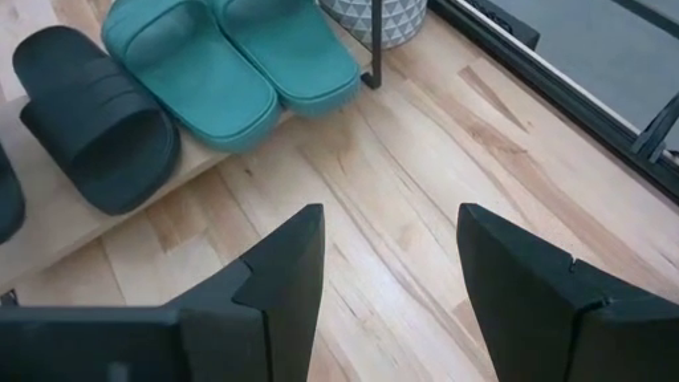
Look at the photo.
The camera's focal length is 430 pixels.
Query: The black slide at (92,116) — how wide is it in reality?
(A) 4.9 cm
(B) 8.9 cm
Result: (B)
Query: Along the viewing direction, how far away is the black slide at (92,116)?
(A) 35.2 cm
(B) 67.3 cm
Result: (A)
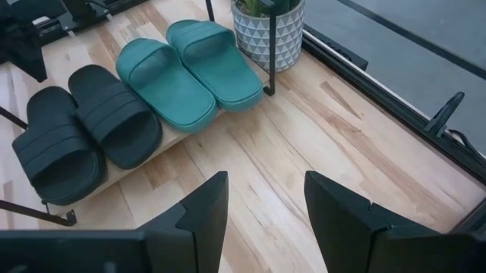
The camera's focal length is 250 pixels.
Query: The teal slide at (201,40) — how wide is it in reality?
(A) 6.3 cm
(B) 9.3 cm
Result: (B)
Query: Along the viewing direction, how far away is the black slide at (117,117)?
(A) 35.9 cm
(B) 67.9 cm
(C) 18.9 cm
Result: (A)
